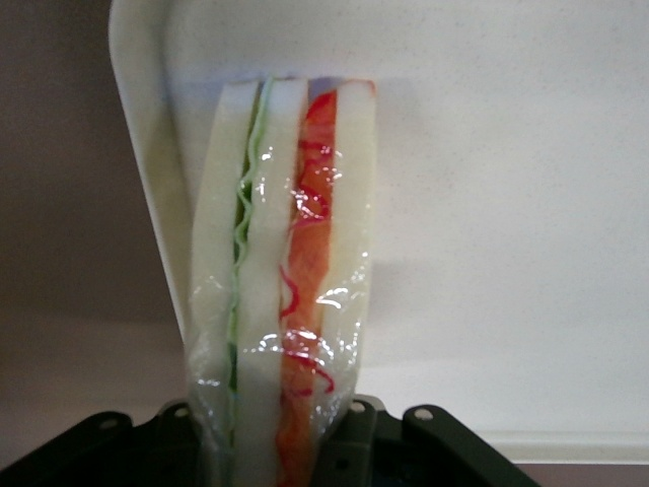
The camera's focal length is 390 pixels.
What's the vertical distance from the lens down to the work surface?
13.8 cm
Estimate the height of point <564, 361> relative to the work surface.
0.0 cm
